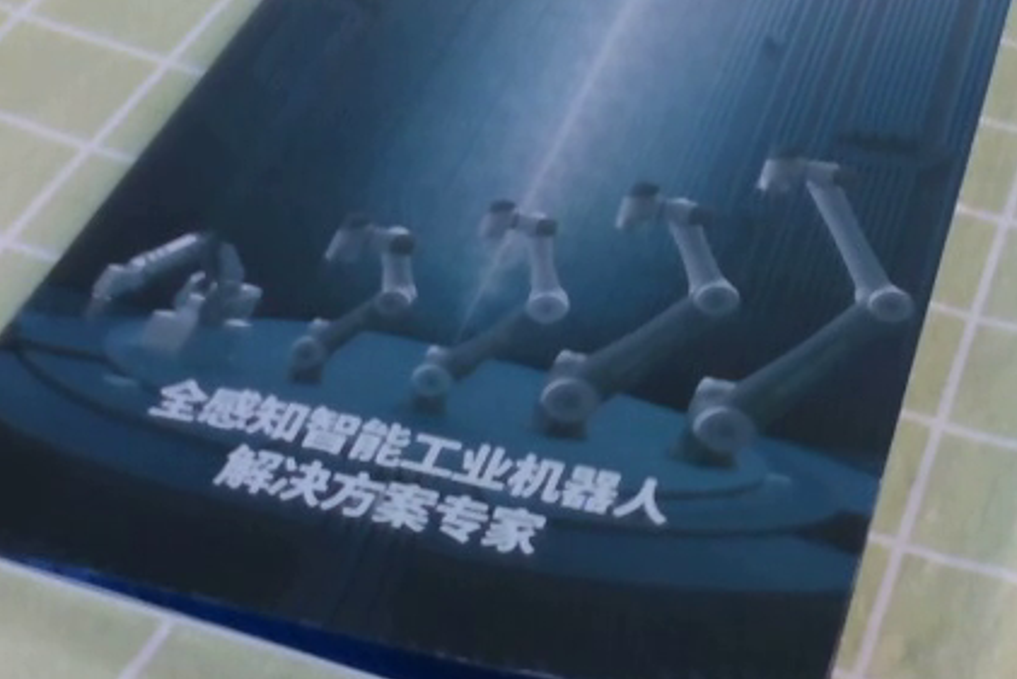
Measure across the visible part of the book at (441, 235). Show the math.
Actual size ≈ 20.7 cm
Opposite edges: (141, 155), (911, 360)
Apparent size = √((911 - 141)² + (360 - 155)²) = 797 px
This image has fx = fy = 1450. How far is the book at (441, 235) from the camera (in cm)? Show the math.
Distance from the camera = focal length · actual size / apparent size = 1450 · 20.7 / 797 = 37.7 cm
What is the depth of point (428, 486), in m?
0.325
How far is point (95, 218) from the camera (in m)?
0.371
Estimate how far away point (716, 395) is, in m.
0.345
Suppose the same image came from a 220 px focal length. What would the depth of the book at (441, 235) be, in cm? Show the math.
Distance from the camera = focal length · actual size / apparent size = 220 · 20.7 / 797 = 5.7 cm
